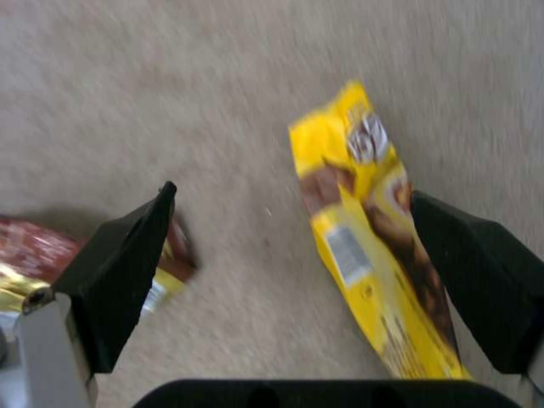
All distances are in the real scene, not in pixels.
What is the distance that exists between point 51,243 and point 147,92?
0.094m

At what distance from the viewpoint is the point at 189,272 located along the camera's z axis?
0.562ft

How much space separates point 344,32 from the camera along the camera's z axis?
0.626ft

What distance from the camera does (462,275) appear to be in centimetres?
9.1

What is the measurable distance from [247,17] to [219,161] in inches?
3.13

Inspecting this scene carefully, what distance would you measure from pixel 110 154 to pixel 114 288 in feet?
0.406

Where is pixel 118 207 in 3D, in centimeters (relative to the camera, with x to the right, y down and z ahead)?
(-10.0, 0.2, 17.6)

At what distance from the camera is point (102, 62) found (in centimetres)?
18.7

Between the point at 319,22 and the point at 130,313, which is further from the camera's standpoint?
the point at 319,22

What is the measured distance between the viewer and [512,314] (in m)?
0.073

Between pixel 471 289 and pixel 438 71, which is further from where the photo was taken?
pixel 438 71

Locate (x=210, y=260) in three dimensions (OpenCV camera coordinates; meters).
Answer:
(-0.040, 0.026, 0.173)

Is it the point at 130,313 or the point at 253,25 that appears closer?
the point at 130,313

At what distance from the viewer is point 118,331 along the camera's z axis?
0.082 metres

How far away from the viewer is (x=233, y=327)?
16.8 cm

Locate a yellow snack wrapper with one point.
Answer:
[363, 244]

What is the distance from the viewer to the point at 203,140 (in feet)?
0.595

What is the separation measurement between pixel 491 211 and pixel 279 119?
146 millimetres
